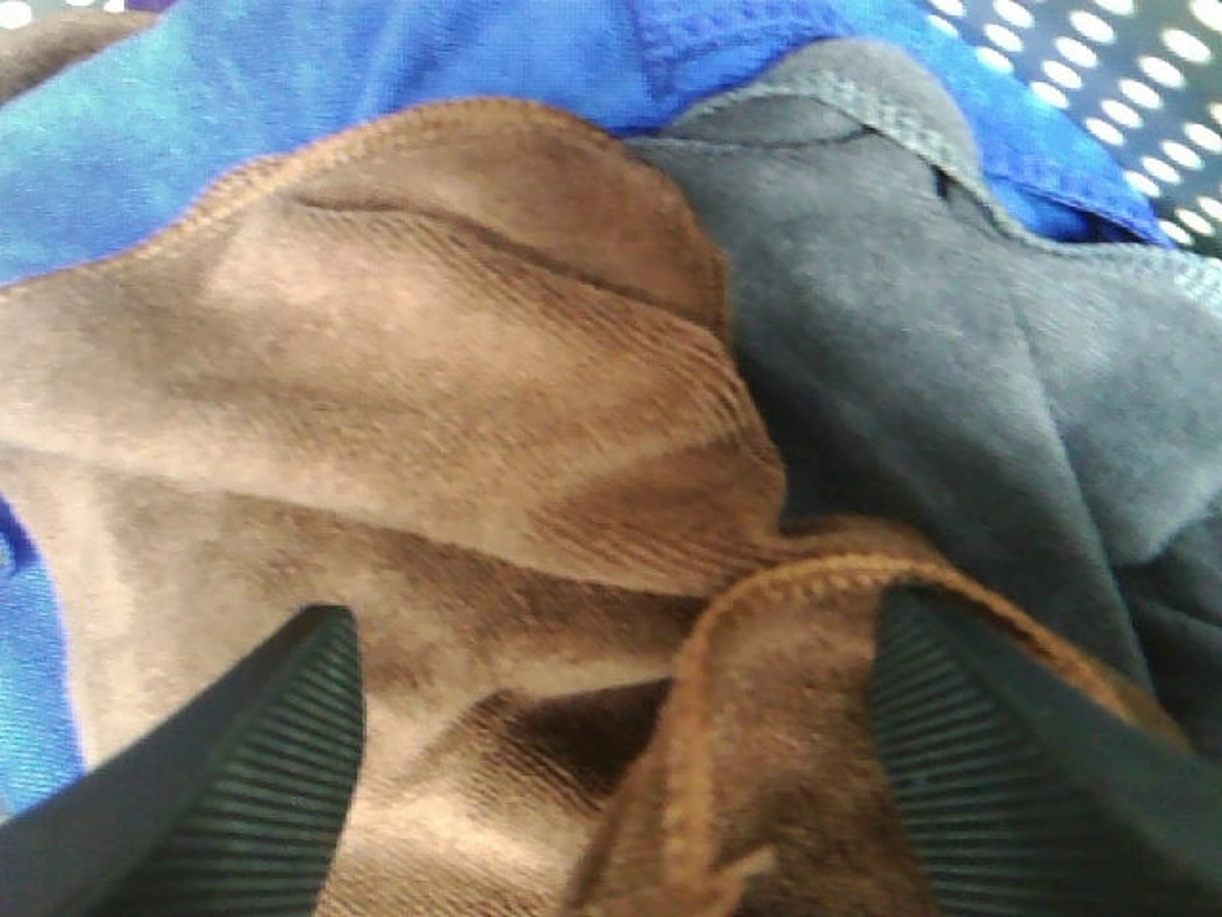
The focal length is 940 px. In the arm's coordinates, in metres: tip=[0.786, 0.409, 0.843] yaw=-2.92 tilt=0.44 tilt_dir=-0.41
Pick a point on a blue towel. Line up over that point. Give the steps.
Blue towel: pixel (289, 79)
Where the gripper would land: (641, 629)
Error right in the picture ≈ -0.082 m
Error up in the picture ≈ 0.088 m
Picture right, in the arm's axes = (cos(yaw), sin(yaw)) = (cos(-2.92), sin(-2.92)) = (-0.976, -0.220)
Picture up, in the arm's axes = (-sin(yaw), cos(yaw)) = (0.220, -0.976)
Move = error right × picture right + error up × picture up = -0.082 × (-0.976, -0.220) + 0.088 × (0.220, -0.976) = (0.099, -0.068) m
New position = tip + move = (0.786, 0.409) + (0.099, -0.068) = (0.885, 0.341) m
Distance to move = √(0.099² + (-0.068)²) = 0.120 m
Already lined up (within 0.02 m)? 0.120 ≥ 0.02, so no
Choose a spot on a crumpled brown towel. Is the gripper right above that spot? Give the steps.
Crumpled brown towel: pixel (442, 383)
Where the gripper would land: (641, 629)
Error right in the picture ≈ -0.025 m
Error up in the picture ≈ 0.035 m
Picture right, in the arm's axes = (cos(yaw), sin(yaw)) = (cos(-2.92), sin(-2.92)) = (-0.976, -0.220)
Picture up, in the arm's axes = (-sin(yaw), cos(yaw)) = (0.220, -0.976)
Move = error right × picture right + error up × picture up = -0.025 × (-0.976, -0.220) + 0.035 × (0.220, -0.976) = (0.032, -0.029) m
New position = tip + move = (0.786, 0.409) + (0.032, -0.029) = (0.818, 0.380) m
Distance to move = √(0.032² + (-0.029)²) = 0.043 m
Lined up (within 0.02 m)? 0.043 ≥ 0.02, so no
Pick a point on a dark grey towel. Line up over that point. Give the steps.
Dark grey towel: pixel (955, 365)
Where the gripper would land: (641, 629)
Error right in the picture ≈ 0.040 m
Error up in the picture ≈ 0.037 m
Picture right, in the arm's axes = (cos(yaw), sin(yaw)) = (cos(-2.92), sin(-2.92)) = (-0.976, -0.220)
Picture up, in the arm's axes = (-sin(yaw), cos(yaw)) = (0.220, -0.976)
Move = error right × picture right + error up × picture up = 0.040 × (-0.976, -0.220) + 0.037 × (0.220, -0.976) = (-0.031, -0.045) m
New position = tip + move = (0.786, 0.409) + (-0.031, -0.045) = (0.755, 0.364) m
Distance to move = √((-0.031)² + (-0.045)²) = 0.055 m
Already lined up (within 0.02 m)? 0.055 ≥ 0.02, so no
